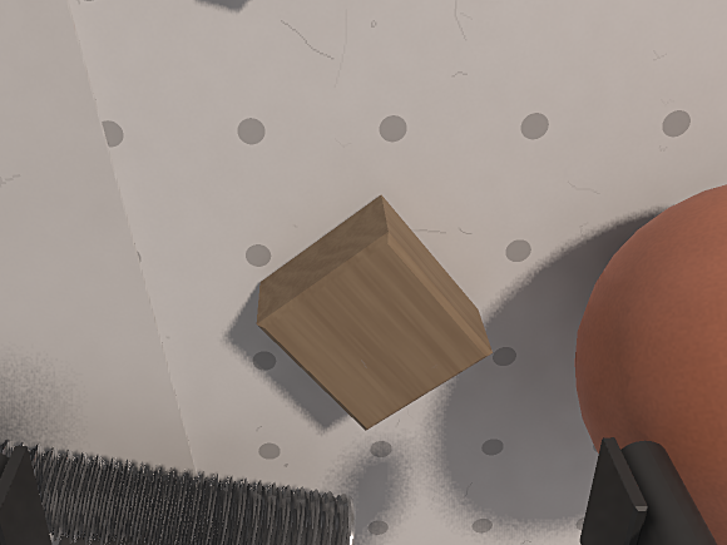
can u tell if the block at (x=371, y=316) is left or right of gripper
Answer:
right
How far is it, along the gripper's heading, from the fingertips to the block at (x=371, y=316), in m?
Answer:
about 0.039 m
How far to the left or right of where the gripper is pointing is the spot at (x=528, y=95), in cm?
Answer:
3.9 cm right
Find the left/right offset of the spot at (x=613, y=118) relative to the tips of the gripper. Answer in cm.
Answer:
5.6 cm right
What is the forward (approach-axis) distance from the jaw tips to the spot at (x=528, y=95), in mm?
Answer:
about 58 mm
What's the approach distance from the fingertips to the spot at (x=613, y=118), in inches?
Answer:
about 2.3 in
